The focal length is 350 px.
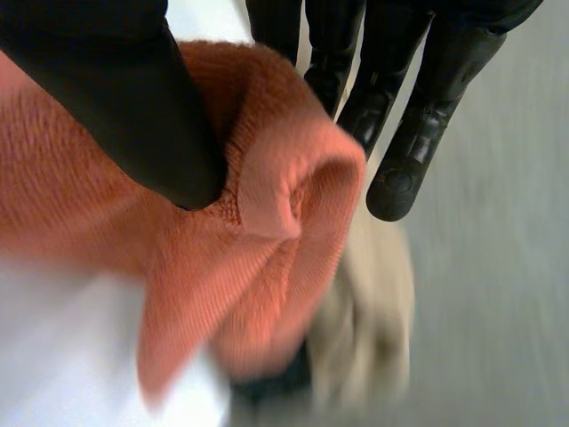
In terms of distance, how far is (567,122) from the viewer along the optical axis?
517 mm

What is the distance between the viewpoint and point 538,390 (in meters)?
0.693

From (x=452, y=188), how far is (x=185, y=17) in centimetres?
49.3

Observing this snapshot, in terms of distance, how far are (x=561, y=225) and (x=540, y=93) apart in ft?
0.718

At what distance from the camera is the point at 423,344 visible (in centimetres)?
74.0

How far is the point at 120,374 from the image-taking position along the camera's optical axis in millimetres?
228

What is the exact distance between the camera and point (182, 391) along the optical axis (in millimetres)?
267

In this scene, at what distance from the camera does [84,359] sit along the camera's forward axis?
0.694 feet

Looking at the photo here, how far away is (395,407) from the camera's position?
83.1cm

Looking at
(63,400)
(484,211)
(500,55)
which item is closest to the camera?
(63,400)

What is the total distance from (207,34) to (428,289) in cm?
59.8

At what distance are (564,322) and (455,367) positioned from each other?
0.730 feet

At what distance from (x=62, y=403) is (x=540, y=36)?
2.201 ft

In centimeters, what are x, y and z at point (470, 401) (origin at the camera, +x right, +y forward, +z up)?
(41.2, 75.5, -41.6)

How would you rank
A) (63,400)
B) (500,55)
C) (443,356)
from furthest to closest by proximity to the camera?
(443,356)
(500,55)
(63,400)

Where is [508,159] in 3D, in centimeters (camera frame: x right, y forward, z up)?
(36.7, 56.0, 8.2)

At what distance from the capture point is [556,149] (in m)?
0.534

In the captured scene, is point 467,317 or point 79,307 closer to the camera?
point 79,307

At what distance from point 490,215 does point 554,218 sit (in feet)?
0.305

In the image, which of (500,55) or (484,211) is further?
(484,211)

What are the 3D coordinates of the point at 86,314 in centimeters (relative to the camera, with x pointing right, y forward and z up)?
(-12.3, 22.0, -6.6)

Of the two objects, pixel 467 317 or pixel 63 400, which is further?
pixel 467 317

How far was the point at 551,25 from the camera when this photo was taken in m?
0.481
